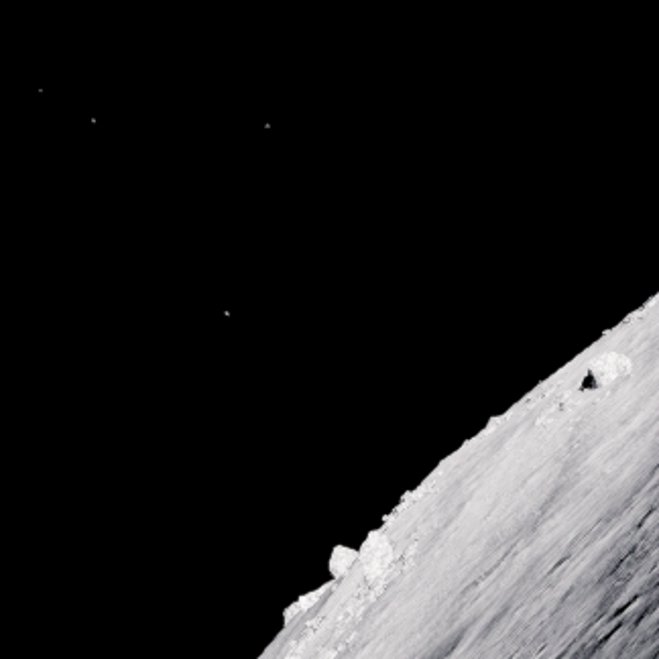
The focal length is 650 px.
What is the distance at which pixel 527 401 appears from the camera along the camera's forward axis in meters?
60.1

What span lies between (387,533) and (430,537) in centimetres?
1204

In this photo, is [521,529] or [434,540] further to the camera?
[434,540]

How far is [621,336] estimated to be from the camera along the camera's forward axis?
5629 cm

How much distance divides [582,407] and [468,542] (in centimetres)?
1370

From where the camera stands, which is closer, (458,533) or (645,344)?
(458,533)

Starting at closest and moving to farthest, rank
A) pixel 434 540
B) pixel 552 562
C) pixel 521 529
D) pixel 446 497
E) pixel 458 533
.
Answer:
pixel 552 562 → pixel 521 529 → pixel 458 533 → pixel 434 540 → pixel 446 497

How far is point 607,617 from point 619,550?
15.0ft

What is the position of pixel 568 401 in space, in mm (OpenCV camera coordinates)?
(19191, 5856, 49008)

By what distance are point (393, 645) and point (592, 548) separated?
18.1 meters

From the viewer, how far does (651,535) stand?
17697mm

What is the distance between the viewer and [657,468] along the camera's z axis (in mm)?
23984

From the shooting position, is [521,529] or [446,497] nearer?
[521,529]

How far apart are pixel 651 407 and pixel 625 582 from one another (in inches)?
826

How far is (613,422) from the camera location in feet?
126

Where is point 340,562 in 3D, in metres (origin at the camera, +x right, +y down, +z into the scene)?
(1.84, 26.24, 73.19)

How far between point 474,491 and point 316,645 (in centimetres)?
1725

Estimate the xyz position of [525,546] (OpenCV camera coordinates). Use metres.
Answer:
(10.09, 11.11, 31.51)

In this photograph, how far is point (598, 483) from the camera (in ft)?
99.4

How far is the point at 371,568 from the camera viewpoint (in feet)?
173

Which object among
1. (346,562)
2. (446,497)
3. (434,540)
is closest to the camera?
(434,540)

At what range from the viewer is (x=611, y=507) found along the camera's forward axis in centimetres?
2493

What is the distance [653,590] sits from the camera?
14.1 m
